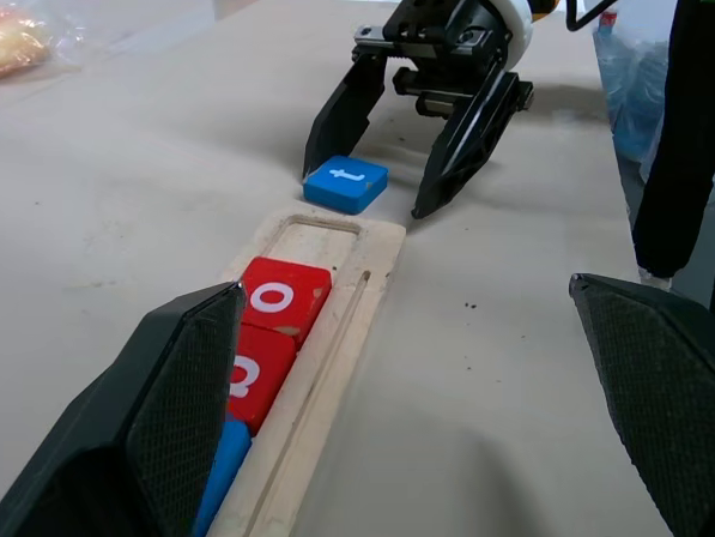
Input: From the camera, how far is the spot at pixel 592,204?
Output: 221 millimeters
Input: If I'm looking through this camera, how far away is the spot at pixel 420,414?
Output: 139 millimeters
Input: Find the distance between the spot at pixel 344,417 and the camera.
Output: 139 millimeters
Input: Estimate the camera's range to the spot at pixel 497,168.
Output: 245 millimeters
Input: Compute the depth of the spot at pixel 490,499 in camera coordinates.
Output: 120 millimeters
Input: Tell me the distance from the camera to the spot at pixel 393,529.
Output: 115 millimeters
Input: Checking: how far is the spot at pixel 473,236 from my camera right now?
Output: 202 millimeters
